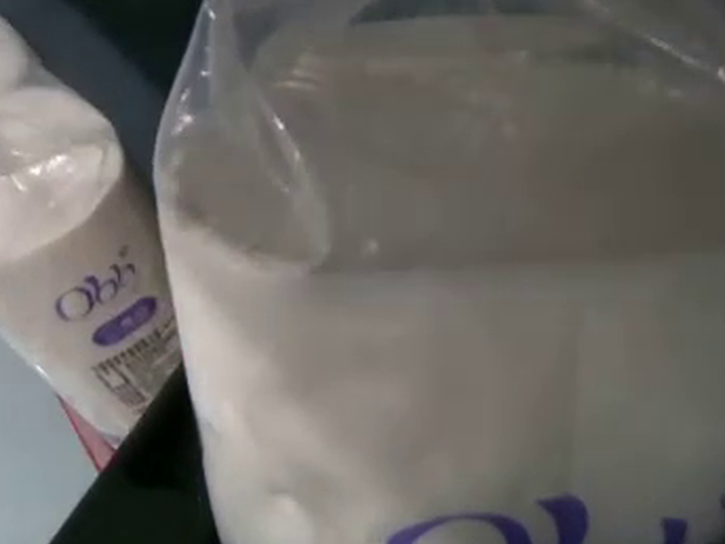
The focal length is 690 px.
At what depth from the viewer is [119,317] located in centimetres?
24.4

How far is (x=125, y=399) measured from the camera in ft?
0.907

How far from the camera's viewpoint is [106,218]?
222 mm

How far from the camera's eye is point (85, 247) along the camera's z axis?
22.0cm

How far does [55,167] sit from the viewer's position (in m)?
0.217

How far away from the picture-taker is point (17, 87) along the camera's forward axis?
24.8cm

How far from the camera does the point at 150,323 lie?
0.256 m

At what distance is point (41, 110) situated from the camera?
23.6 centimetres

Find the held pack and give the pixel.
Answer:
(521, 351)
